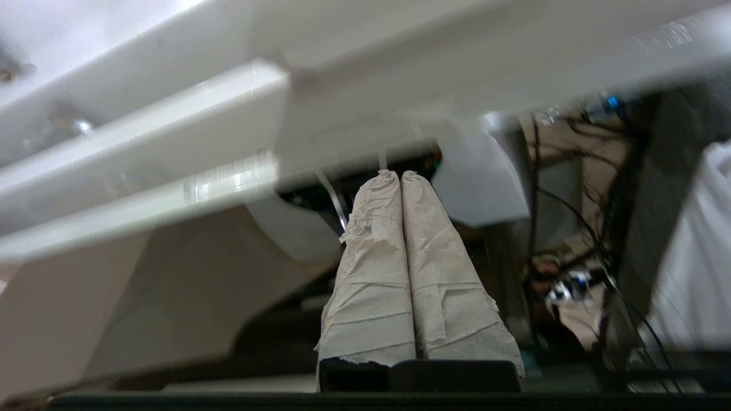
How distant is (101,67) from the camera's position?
0.345m

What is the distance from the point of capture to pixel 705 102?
1.856 ft

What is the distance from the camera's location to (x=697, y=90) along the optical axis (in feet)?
1.907

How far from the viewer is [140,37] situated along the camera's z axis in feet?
1.041

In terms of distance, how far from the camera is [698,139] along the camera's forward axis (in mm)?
579

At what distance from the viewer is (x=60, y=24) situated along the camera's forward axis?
320 mm
